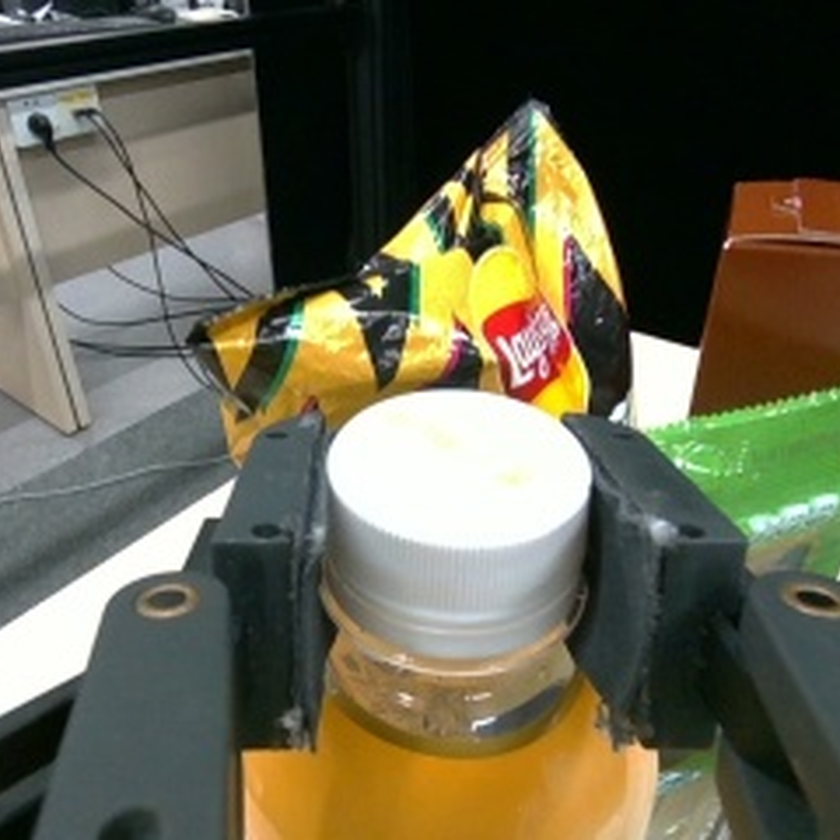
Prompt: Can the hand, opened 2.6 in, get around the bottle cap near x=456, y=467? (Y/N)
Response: Y.

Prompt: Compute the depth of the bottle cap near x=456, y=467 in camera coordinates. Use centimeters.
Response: 8.8 cm.

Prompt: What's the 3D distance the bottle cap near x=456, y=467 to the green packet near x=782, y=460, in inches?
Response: 5.4 in.

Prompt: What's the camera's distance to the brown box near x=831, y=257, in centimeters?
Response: 18.7 cm.

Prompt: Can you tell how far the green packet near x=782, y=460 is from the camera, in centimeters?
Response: 19.0 cm.

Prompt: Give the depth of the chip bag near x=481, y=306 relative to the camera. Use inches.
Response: 7.9 in.

